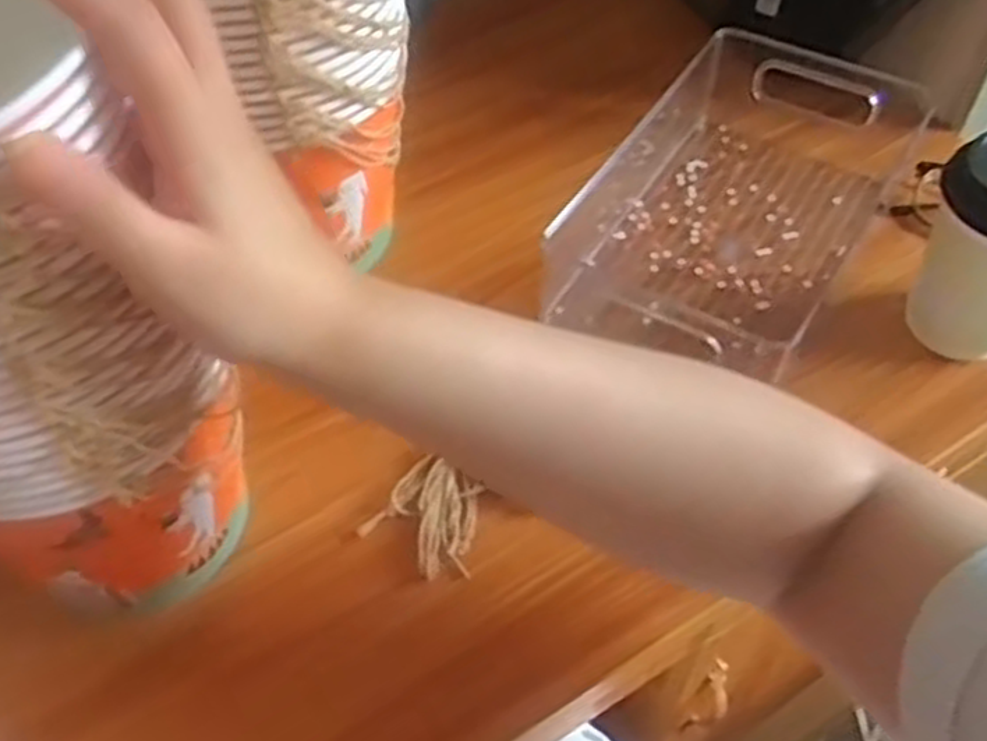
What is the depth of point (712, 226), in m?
0.60
